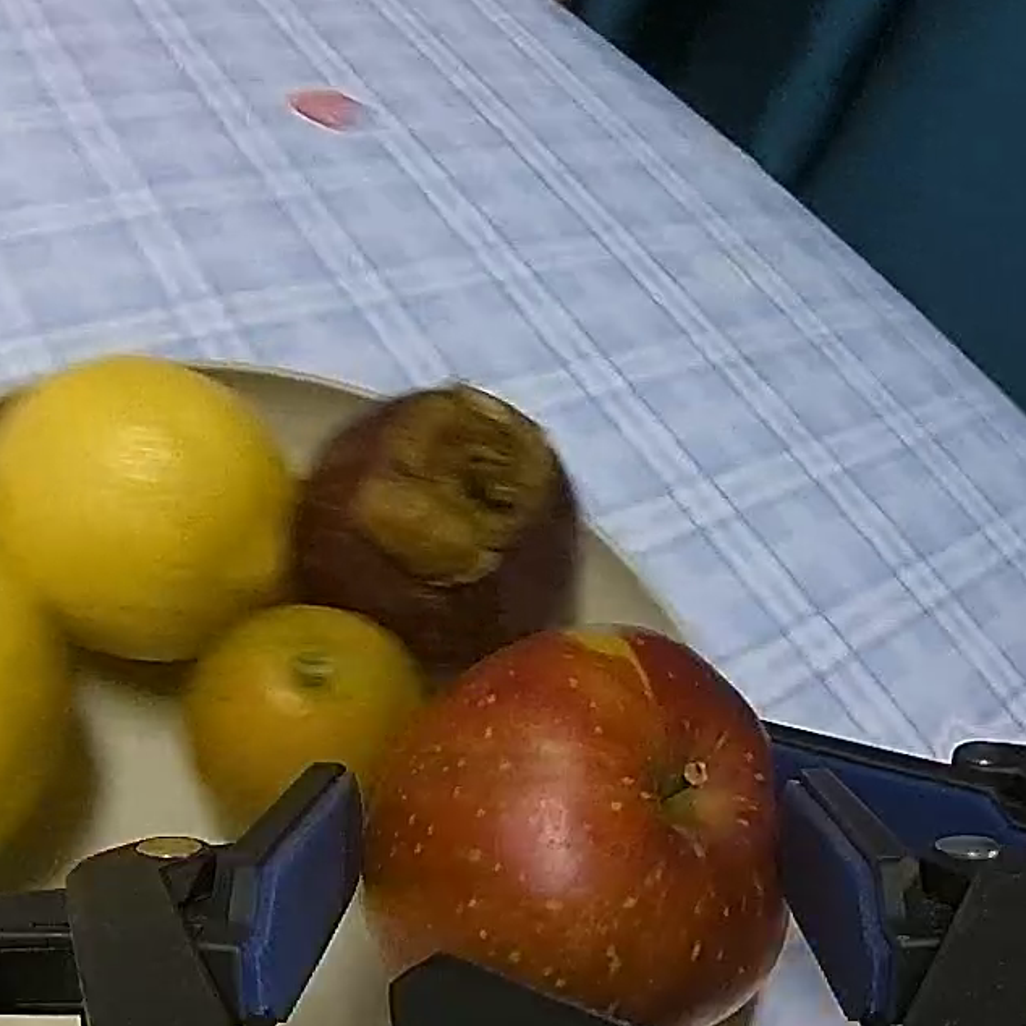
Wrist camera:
1. Suppose the image is mirrored top-to-bottom; is the dark mangosteen at pixel (440, 531) then positioned higher in it than the red apple at pixel (578, 819)?
no
2. In pixel coordinates with the origin at the top-left and y increasing downward, which has the smaller y value: the dark mangosteen at pixel (440, 531) or the red apple at pixel (578, 819)?
the dark mangosteen
3. Which direction would be a mistaken instruction for sliding from the small yellow citrus at pixel (305, 711) over to the red apple at pixel (578, 819) in this image, left or right?
left
4. Which vertical rule-of-thirds line is the small yellow citrus at pixel (305, 711) nearer to: left or right?
left
